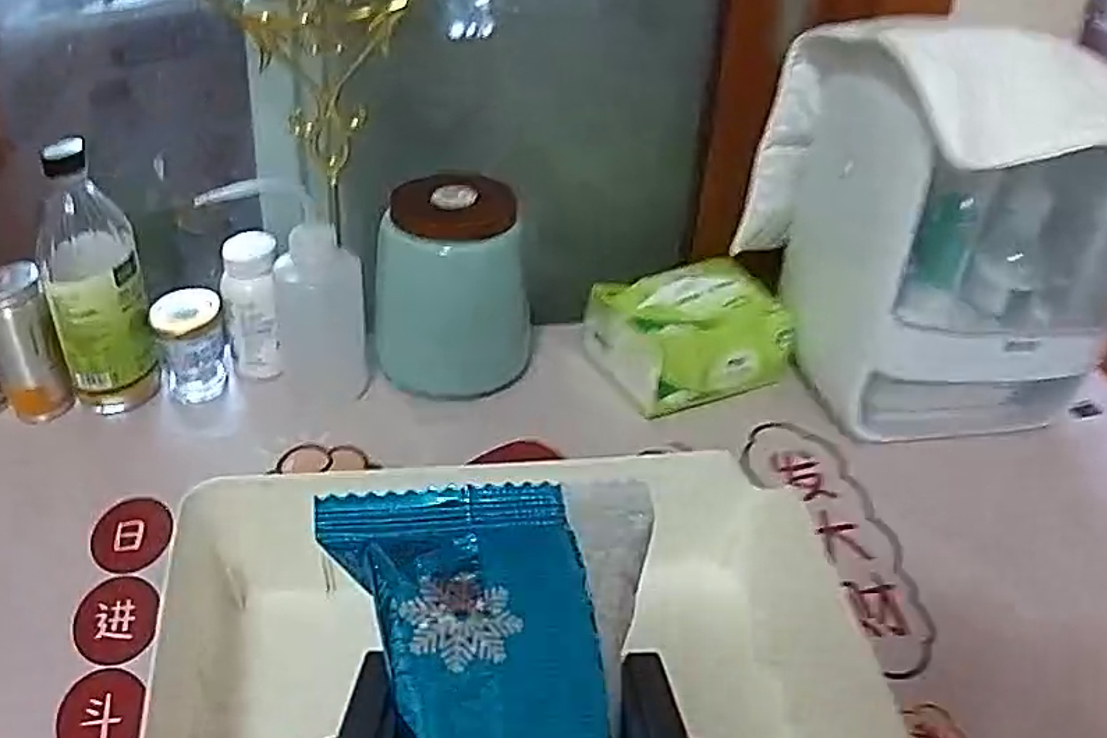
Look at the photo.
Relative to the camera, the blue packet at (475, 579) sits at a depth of 11.1 cm.
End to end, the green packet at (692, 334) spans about 15.3 cm.
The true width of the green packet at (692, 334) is 10.1 cm.
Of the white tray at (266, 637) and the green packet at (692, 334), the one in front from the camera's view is the white tray.
